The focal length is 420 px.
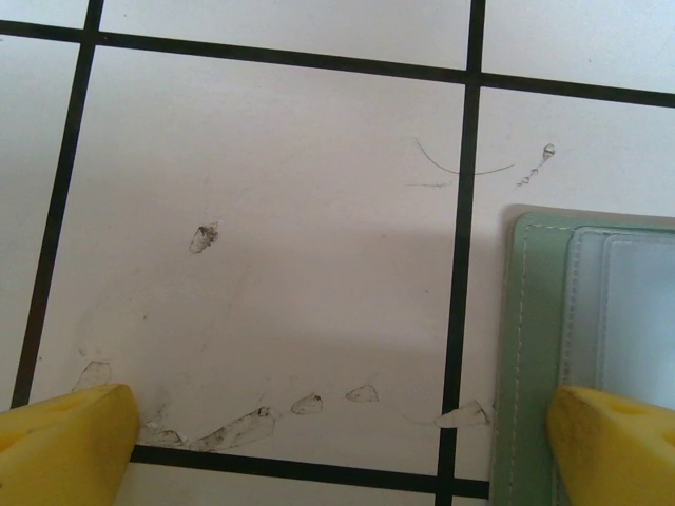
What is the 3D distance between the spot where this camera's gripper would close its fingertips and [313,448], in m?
0.01

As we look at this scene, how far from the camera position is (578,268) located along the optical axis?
10.0 centimetres

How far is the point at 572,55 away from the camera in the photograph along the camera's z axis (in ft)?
0.35

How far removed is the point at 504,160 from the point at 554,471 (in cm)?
7.5

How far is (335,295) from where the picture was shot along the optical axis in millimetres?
100

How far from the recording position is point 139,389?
0.10 metres

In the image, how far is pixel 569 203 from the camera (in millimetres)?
104

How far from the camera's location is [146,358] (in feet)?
0.32

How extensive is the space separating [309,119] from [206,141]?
26 millimetres

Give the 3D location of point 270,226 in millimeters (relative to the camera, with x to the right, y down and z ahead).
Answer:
(-16, -7, 102)

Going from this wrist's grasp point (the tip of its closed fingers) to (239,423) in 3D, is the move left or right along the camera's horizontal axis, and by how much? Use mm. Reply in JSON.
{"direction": "left", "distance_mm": 24}

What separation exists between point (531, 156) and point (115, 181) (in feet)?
0.34

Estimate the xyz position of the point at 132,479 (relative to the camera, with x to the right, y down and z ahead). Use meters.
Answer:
(-0.046, 0.051, 0.094)

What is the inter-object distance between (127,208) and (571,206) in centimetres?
11.0

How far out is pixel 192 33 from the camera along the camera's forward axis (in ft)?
0.35

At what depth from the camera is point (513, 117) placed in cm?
10.6

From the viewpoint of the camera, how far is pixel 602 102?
4.21 inches

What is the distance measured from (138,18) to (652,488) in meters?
0.15

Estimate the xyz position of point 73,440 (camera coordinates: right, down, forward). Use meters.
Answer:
(-0.046, 0.033, 0.073)

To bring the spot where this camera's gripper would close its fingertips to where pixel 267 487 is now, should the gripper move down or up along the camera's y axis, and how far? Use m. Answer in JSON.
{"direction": "down", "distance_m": 0.019}

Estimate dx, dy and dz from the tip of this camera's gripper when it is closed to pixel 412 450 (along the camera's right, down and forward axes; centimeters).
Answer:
(1.6, 1.1, 0.2)

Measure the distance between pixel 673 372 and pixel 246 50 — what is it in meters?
0.13
